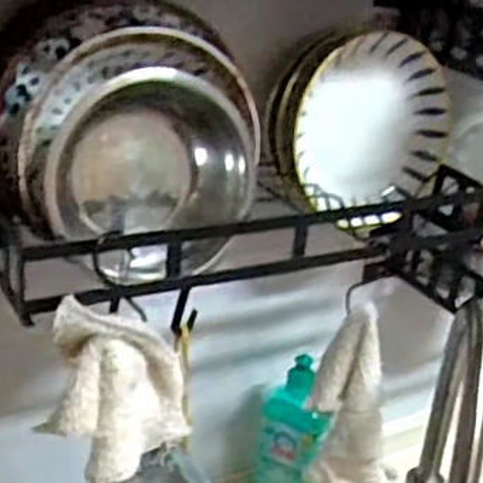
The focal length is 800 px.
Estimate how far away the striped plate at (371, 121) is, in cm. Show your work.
Opposite edges: (371, 30), (371, 204)
True span ≈ 15.9 cm
Span in pixels = 204 − 30 = 174 px
Distance from the camera = focal length × true span / span in pixels = 800 × 15.9 / 174 = 73.1 cm
